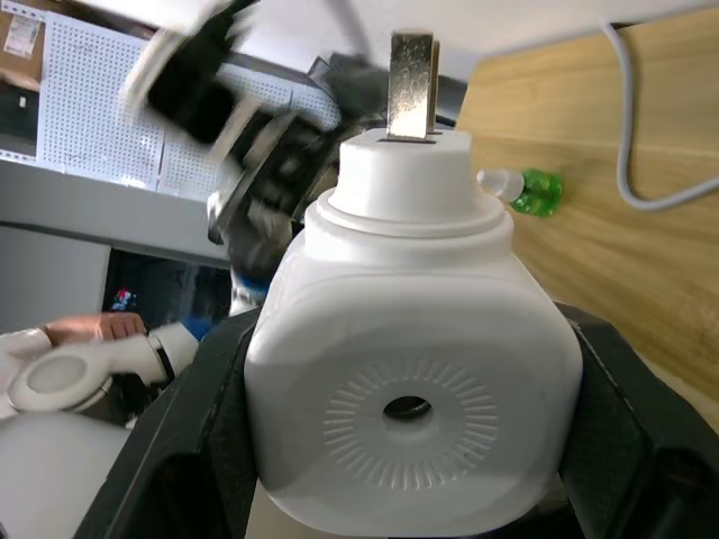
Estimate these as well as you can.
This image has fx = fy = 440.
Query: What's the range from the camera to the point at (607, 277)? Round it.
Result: Relative to the camera, the point at (607, 277) sits at a depth of 0.35 meters.
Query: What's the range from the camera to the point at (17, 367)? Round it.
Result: Relative to the camera, the point at (17, 367) sits at a depth of 0.34 meters.
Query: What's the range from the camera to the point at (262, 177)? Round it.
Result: Relative to the camera, the point at (262, 177) sits at a depth of 0.22 meters.
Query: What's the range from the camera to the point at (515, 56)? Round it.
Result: Relative to the camera, the point at (515, 56) sits at a depth of 0.56 meters.
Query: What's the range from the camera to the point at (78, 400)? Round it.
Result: Relative to the camera, the point at (78, 400) sits at a depth of 0.31 meters.
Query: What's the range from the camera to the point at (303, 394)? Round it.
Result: Relative to the camera, the point at (303, 394) sits at a depth of 0.07 meters.
